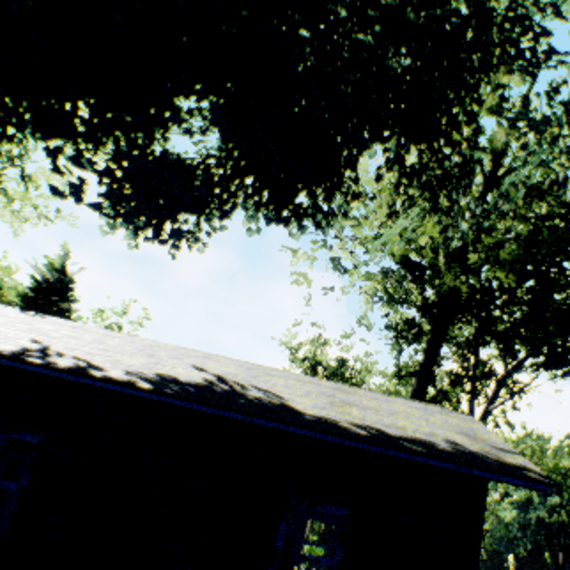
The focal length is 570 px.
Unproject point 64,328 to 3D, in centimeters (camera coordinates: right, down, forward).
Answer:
(-503, 105, 1404)

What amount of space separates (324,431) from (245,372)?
502 cm

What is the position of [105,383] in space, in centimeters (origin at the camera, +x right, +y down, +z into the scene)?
(-254, 145, 863)

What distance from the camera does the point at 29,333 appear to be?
1173cm

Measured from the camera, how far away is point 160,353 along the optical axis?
1312 centimetres

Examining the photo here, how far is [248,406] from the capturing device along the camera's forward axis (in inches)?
340

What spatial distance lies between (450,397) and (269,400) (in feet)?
54.0

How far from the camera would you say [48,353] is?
979cm

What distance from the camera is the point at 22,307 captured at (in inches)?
1479

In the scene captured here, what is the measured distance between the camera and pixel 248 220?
13.8m

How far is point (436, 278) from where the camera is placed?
764 inches

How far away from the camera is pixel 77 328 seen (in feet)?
48.0

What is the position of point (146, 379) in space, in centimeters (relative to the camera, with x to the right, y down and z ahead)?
(-209, 149, 914)

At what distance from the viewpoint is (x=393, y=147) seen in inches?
643

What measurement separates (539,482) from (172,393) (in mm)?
5366
